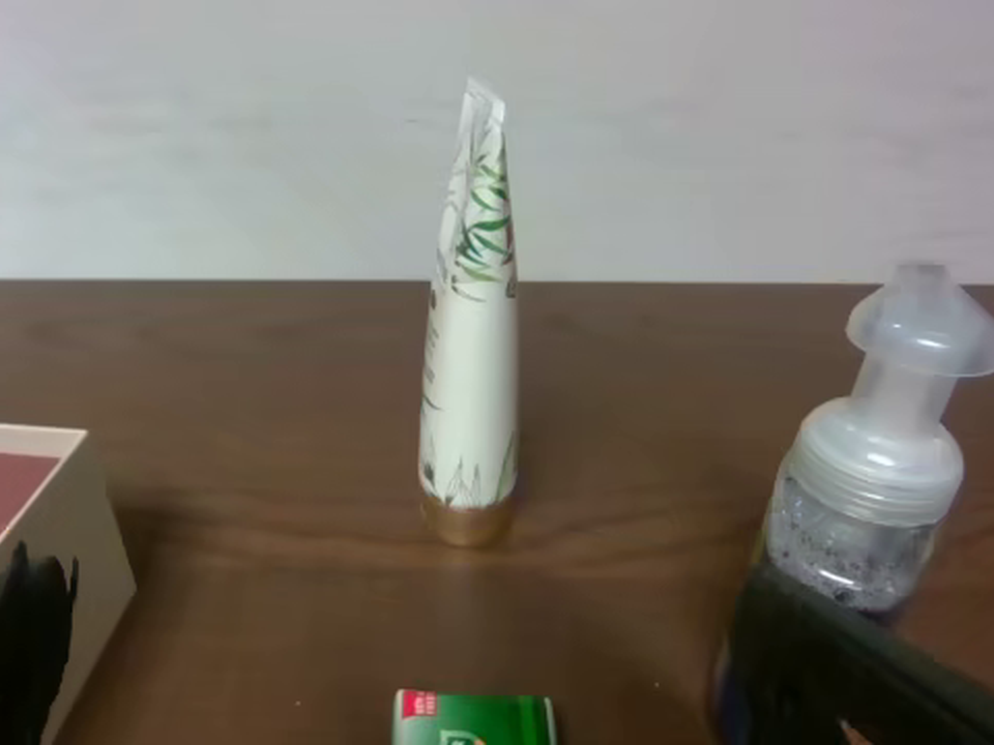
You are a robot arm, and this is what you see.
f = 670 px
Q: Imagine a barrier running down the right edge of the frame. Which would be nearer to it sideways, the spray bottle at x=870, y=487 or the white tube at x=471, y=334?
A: the spray bottle
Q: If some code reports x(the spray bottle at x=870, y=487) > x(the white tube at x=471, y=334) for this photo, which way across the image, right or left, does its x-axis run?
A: right
